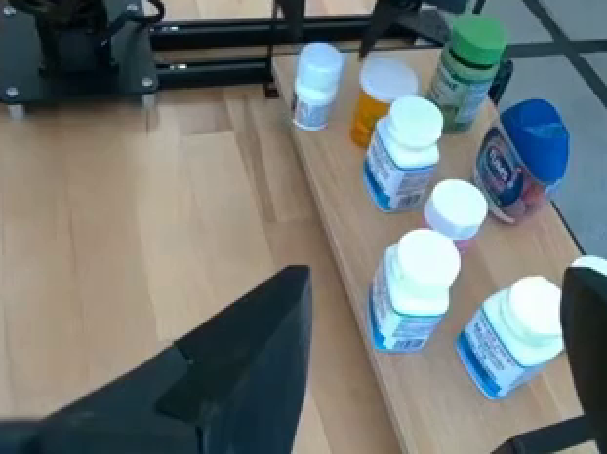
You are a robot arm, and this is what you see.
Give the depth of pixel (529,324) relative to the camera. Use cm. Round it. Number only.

35

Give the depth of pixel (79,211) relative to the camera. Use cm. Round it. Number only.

51

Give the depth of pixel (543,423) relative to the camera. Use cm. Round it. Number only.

41

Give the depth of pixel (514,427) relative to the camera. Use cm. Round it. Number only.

41

